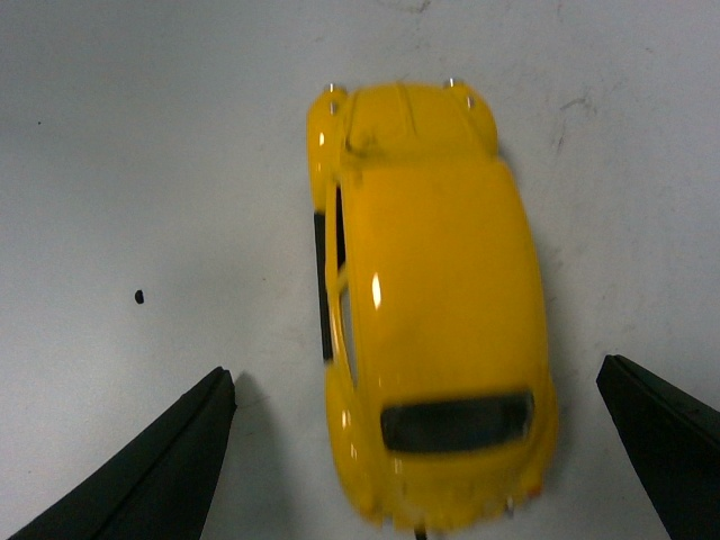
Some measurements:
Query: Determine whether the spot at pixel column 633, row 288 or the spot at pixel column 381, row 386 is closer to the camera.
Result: Between the spot at pixel column 381, row 386 and the spot at pixel column 633, row 288, the nearer to the camera turns out to be the spot at pixel column 381, row 386.
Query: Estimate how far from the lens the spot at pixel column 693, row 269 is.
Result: The spot at pixel column 693, row 269 sits 125 millimetres from the camera.
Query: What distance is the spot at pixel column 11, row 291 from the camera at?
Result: The range from the camera to the spot at pixel column 11, row 291 is 107 millimetres.
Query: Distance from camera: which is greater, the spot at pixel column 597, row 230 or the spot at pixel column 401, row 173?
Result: Of the spot at pixel column 597, row 230 and the spot at pixel column 401, row 173, the more distant from the viewpoint is the spot at pixel column 597, row 230.
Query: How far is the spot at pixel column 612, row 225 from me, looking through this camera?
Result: Measured from the camera, the spot at pixel column 612, row 225 is 128 millimetres away.
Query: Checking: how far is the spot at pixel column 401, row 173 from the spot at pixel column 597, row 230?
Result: The spot at pixel column 401, row 173 and the spot at pixel column 597, row 230 sit about 75 millimetres from each other.
